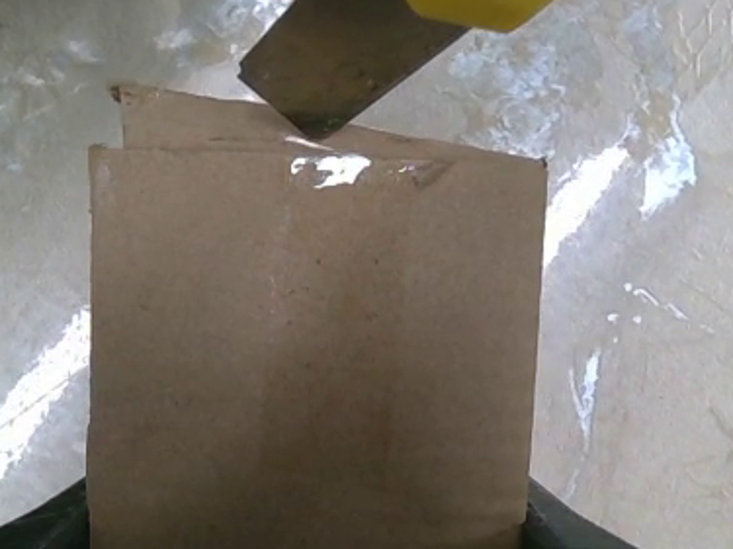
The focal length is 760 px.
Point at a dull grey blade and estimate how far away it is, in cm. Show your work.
Pixel: (335, 51)
Edges: (294, 2), (391, 86)
Size in pixels = sqrt((391 - 294)**2 + (86 - 2)**2) = 128 px
Actual size ~ 1.5 cm
Depth = focal length * actual size / size in pixels = 760 * 1.5 / 128 = 8.9 cm
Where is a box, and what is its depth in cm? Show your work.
Pixel: (305, 452)
Edges: (89, 443), (528, 446)
Size in pixels = sqrt((528 - 89)**2 + (446 - 443)**2) = 439 px
Actual size ~ 6.0 cm
Depth = focal length * actual size / size in pixels = 760 * 6.0 / 439 = 10.4 cm
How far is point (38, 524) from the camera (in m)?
0.102
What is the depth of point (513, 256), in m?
0.101
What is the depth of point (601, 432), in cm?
23.0
